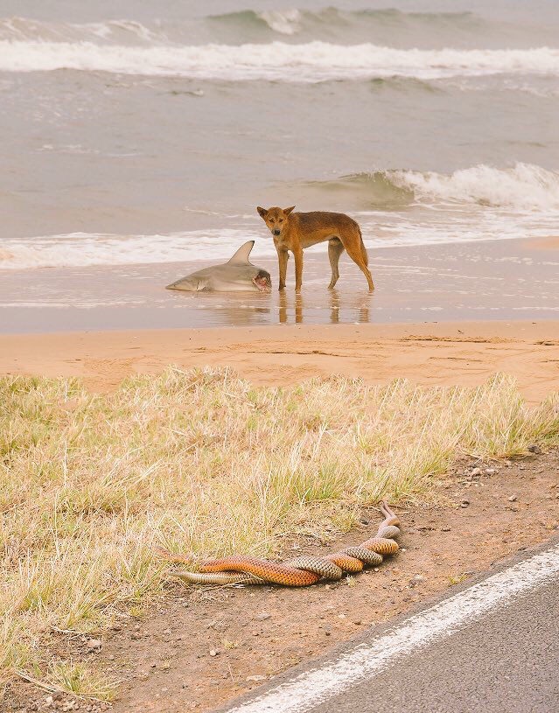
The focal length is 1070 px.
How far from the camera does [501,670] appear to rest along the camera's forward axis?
11.3 ft

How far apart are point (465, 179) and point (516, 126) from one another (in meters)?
10.8

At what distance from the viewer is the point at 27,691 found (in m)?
3.41

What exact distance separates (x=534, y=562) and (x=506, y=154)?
82.2 feet

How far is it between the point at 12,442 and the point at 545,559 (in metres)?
3.16

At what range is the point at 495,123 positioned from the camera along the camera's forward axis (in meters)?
34.0

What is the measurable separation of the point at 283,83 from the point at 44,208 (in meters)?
20.8

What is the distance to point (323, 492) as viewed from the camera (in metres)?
5.18

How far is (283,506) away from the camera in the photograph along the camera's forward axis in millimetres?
5008

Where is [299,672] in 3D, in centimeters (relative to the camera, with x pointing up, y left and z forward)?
(-101, -6, 345)

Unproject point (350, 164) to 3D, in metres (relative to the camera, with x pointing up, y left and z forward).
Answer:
(4.52, -1.67, 25.33)

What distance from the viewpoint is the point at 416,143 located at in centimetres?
2894

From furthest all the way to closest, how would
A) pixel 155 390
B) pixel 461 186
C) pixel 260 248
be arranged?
pixel 461 186, pixel 260 248, pixel 155 390

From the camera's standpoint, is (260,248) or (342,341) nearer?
(342,341)

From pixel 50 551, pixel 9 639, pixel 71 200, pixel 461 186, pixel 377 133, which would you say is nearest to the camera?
pixel 9 639

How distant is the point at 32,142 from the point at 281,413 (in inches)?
792

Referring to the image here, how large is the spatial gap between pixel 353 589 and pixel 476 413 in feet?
7.86

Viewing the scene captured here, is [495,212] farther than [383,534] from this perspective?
Yes

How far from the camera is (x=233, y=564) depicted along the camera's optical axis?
14.3 feet

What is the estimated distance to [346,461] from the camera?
5523 millimetres

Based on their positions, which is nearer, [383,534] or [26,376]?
[383,534]

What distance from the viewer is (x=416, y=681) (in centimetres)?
338

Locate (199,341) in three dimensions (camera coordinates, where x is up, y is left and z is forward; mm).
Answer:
(127, 680, 9172)
